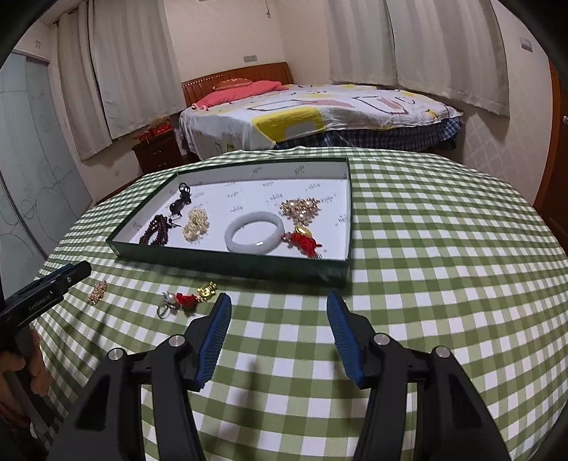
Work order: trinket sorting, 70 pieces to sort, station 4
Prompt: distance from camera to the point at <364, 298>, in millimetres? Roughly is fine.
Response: Around 170 mm.

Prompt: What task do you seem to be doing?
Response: Sorting small trinkets or jewellery, it seems.

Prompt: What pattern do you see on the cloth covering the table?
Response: It has a green and white checked pattern.

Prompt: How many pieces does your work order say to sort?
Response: 70 pieces

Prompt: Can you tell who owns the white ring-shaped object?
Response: No, the photo doesn't show that.

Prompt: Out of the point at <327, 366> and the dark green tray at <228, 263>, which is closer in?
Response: That's the point at <327, 366>.

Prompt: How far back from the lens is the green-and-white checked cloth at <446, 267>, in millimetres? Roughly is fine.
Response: 176 mm, roughly.

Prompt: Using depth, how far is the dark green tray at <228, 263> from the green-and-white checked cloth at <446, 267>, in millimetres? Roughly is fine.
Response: I'd say 218 mm.

